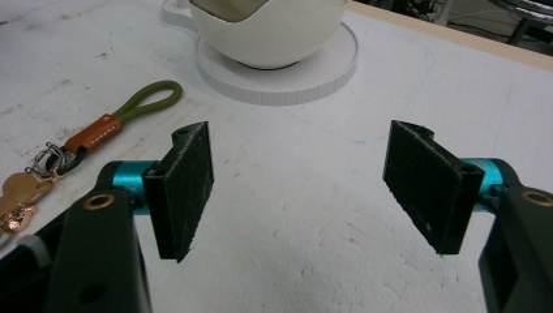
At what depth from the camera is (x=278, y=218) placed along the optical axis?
0.18 meters

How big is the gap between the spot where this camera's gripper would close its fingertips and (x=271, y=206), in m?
0.08

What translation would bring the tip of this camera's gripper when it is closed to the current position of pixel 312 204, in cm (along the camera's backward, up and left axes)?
(-7.6, -2.5, -1.5)

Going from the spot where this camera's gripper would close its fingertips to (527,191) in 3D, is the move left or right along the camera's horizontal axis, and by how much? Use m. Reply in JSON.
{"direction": "right", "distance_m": 0.055}

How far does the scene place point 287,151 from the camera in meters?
0.22

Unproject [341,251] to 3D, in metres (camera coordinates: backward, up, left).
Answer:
(-0.168, -0.057, -0.039)

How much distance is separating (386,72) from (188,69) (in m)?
0.20

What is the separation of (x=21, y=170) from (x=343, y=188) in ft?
0.77

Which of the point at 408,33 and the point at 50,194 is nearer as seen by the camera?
the point at 50,194

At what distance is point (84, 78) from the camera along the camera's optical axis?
0.28 meters

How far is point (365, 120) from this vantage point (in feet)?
0.78

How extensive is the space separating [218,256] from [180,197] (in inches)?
3.85

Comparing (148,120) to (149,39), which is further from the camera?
(149,39)

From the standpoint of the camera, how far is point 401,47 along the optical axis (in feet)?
1.00

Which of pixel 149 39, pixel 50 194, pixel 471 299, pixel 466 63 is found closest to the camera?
pixel 471 299

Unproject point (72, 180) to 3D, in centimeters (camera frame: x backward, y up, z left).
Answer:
(-20.1, -1.8, 14.6)

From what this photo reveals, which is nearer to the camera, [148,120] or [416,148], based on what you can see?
[416,148]

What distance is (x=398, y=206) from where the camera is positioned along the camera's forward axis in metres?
0.19

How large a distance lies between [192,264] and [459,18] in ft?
7.37

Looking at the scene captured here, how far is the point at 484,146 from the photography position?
218mm

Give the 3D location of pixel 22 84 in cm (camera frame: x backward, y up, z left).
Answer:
(-27.3, 7.0, 24.5)

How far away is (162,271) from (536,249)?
0.16 meters

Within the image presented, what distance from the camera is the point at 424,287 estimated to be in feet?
0.51

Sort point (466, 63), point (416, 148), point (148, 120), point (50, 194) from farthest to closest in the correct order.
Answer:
point (466, 63), point (148, 120), point (50, 194), point (416, 148)

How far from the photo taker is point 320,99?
0.832ft

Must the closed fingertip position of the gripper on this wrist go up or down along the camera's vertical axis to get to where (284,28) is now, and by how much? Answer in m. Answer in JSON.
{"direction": "up", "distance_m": 0.099}

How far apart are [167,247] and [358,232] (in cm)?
12.9
